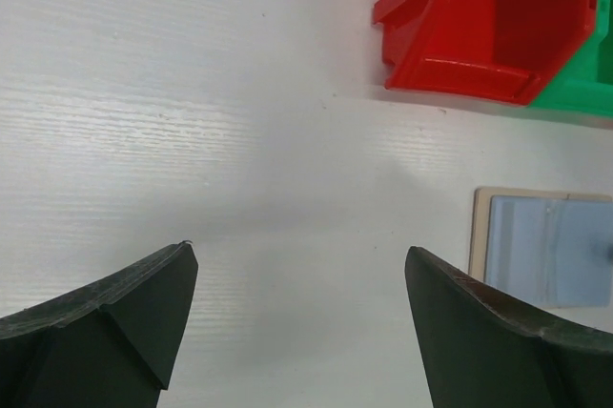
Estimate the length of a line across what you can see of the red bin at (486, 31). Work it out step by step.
Physical size ≈ 12.9 cm
Opposite edges: (383, 40), (585, 40)
Size in pixels = 585 − 383 = 202 px
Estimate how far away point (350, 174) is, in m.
0.29
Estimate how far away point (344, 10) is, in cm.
28.4
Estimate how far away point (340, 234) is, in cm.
29.3
